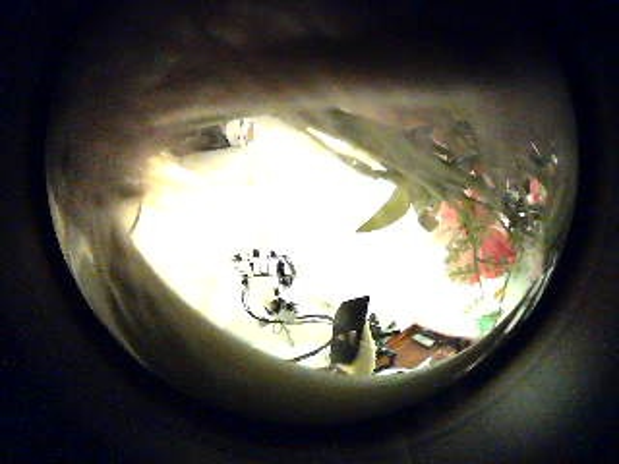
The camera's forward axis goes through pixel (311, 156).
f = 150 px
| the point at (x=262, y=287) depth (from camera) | 12.3 in. |
